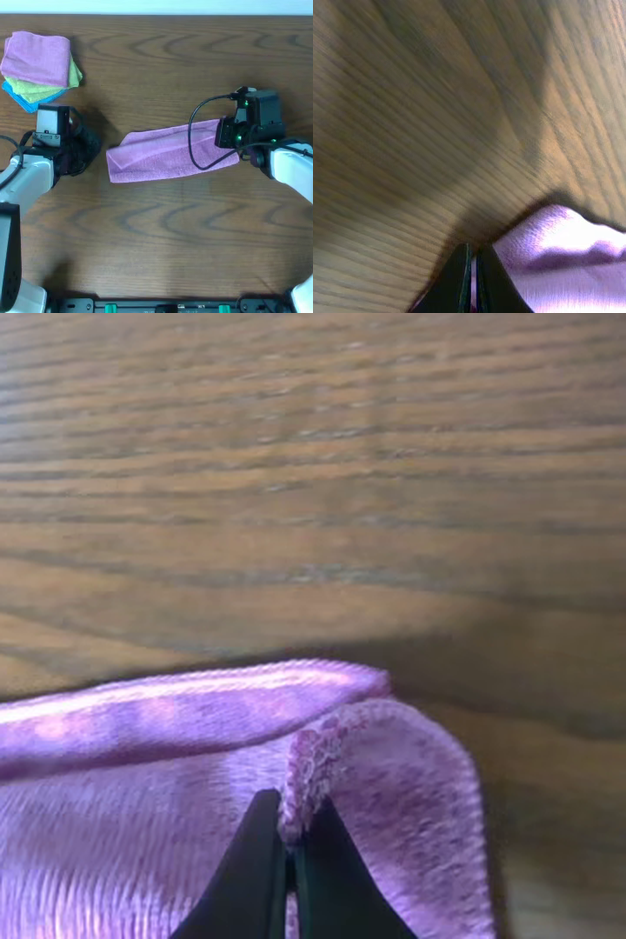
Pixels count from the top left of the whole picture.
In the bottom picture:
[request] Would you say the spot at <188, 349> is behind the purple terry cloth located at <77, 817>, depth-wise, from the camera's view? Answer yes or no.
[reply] yes
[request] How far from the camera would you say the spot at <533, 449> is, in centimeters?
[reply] around 12.9 centimeters
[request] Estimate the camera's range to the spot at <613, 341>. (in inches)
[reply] around 5.0 inches
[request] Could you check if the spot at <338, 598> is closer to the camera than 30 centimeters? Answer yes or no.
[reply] yes
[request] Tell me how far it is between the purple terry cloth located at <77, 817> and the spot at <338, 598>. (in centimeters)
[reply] around 8.1 centimeters
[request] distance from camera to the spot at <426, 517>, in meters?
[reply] around 0.133 meters
